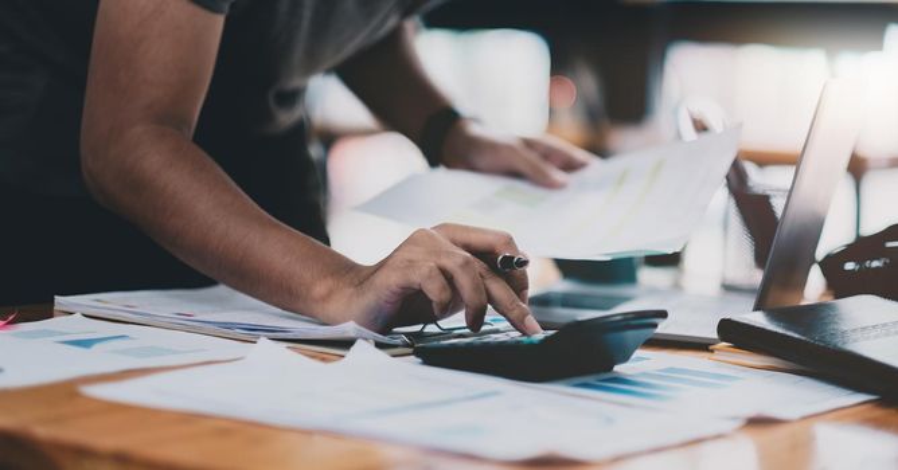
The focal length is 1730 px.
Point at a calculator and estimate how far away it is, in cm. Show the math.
Position in the image: (549, 348)
Opposite edges: (414, 353), (664, 318)
Size in pixels = √((664 − 414)² + (353 − 318)²) = 252 px
Actual size ≈ 15.3 cm
Depth = focal length × actual size ÷ size in pixels = 1730 × 15.3 ÷ 252 = 105.0 cm
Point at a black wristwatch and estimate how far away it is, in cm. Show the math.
Position in the image: (437, 133)
Opposite edges: (428, 161), (448, 106)
Size in pixels = √((448 − 428)² + (161 − 106)²) = 59 px
Actual size ≈ 5.7 cm
Depth = focal length × actual size ÷ size in pixels = 1730 × 5.7 ÷ 59 = 167.1 cm
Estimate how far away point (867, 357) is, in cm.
104.9
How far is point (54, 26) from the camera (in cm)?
143.9
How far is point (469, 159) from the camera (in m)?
1.58
